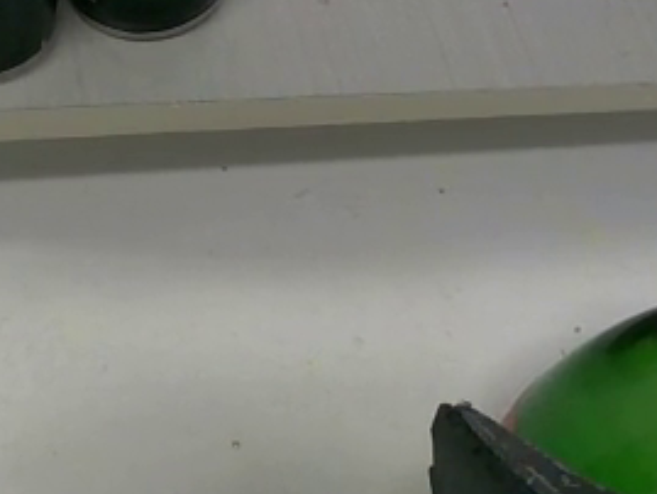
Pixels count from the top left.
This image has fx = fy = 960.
(1) what depth is the spot at pixel (558, 1) at
A) 119 cm B) 39 cm C) 68 cm
Solution: B
(2) depth from camera for the spot at pixel (482, 167)
A) 42 cm B) 66 cm
Solution: A
(3) Q: distance between the spot at pixel (235, 50) and the spot at pixel (230, 412)?
A) 12 cm B) 6 cm
Solution: A
(4) How far off is the spot at pixel (235, 50) from whoever took this picture?
A) 23 cm B) 33 cm C) 46 cm
Solution: B
(5) Tell me how far it is between the spot at pixel (558, 1) and the spot at pixel (367, 446).
A) 34 cm B) 19 cm
Solution: B
(6) does the spot at pixel (367, 446) exceed 17 cm in distance from the camera
A) No B) Yes
Solution: B
(7) Which one is deeper in the image, the spot at pixel (582, 125) or the spot at pixel (487, 18)?
A) the spot at pixel (487, 18) B) the spot at pixel (582, 125)
Solution: B
(8) Checking: how far is the spot at pixel (230, 412) from my camera right now?
A) 85 cm B) 21 cm C) 53 cm D) 33 cm
Solution: D
